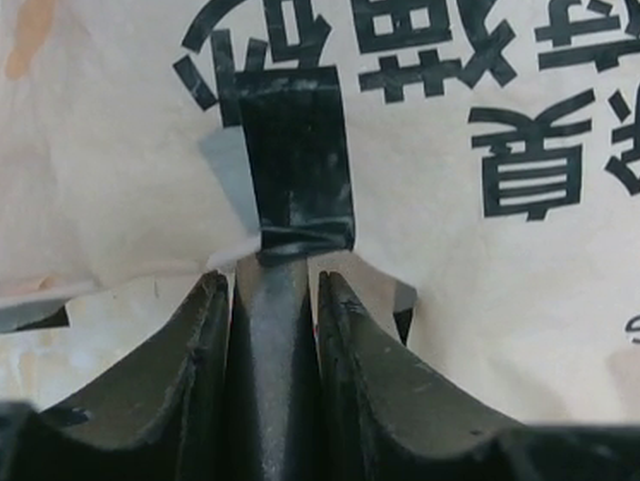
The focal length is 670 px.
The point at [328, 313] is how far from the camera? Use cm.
Around 12.6 centimetres.
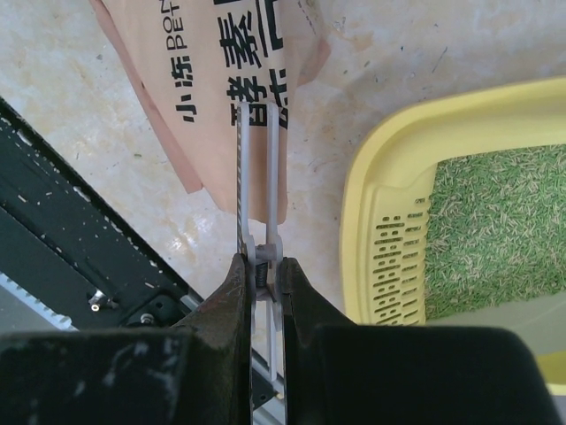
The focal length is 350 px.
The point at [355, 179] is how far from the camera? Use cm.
Around 26.0 centimetres.
